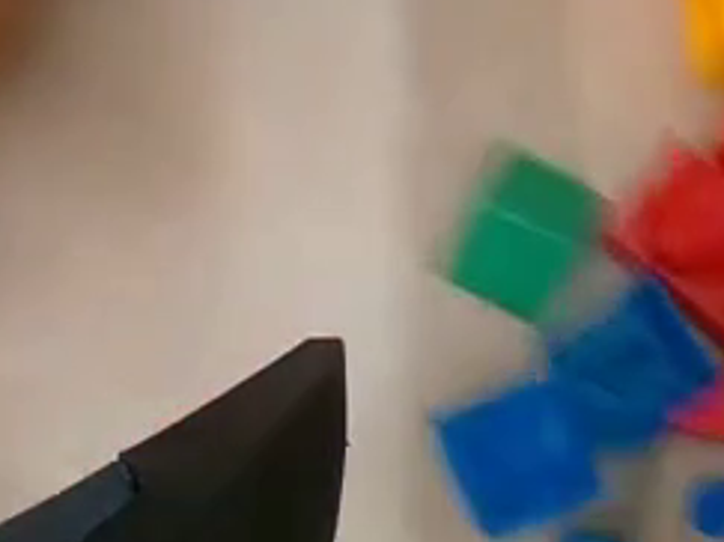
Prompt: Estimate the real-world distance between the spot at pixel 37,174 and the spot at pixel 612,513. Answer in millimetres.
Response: 174

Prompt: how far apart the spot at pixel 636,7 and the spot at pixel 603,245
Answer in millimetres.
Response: 69

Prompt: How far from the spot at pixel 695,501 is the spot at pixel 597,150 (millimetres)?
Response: 95

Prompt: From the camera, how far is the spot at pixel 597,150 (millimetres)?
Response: 253

